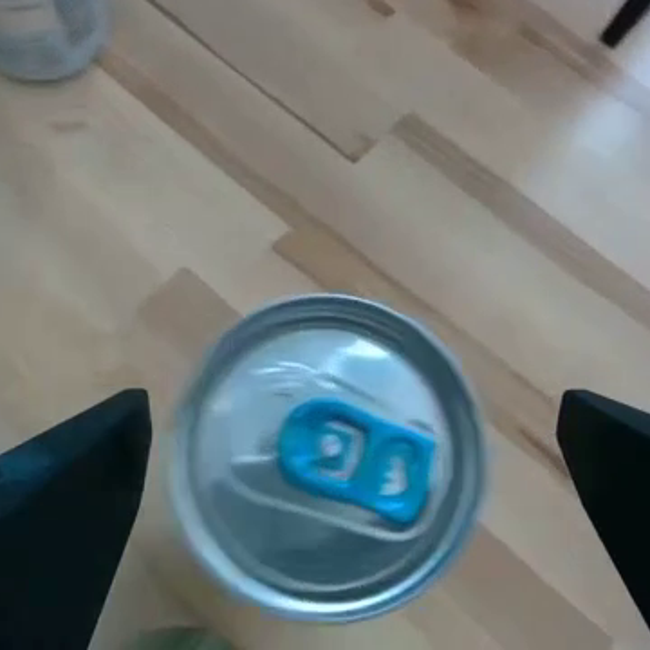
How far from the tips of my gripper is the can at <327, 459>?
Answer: 0.7 in away.
